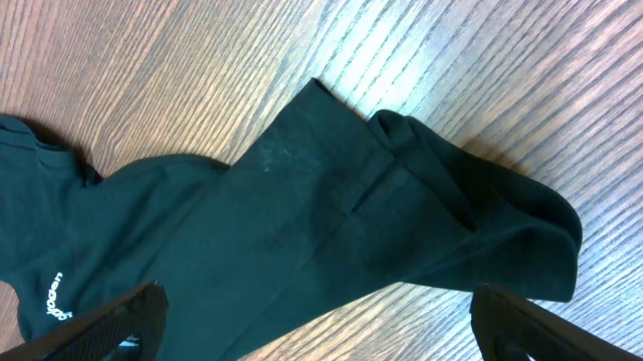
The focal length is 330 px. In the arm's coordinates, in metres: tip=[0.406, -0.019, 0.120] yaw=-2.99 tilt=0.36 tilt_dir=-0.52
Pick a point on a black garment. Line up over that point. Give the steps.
Black garment: at (354, 207)
Spot straight below the gripper: (373, 197)
Error right in the image ≈ -0.014 m
Error up in the image ≈ -0.009 m
Image right, in the arm's axes = (cos(yaw), sin(yaw)) = (cos(-2.99), sin(-2.99)) = (-0.989, -0.151)
Image up, in the arm's axes = (-sin(yaw), cos(yaw)) = (0.151, -0.989)
Move = error right × image right + error up × image up = -0.014 × (-0.989, -0.151) + (-0.009) × (0.151, -0.989) = (0.012, 0.011) m
Goal = tip + move = (0.406, -0.019) + (0.012, 0.011) = (0.418, -0.008) m
Distance to move = √(0.012² + 0.011²) = 0.016 m
Lined up already (within 0.02 m)? 0.016 < 0.02, so yes
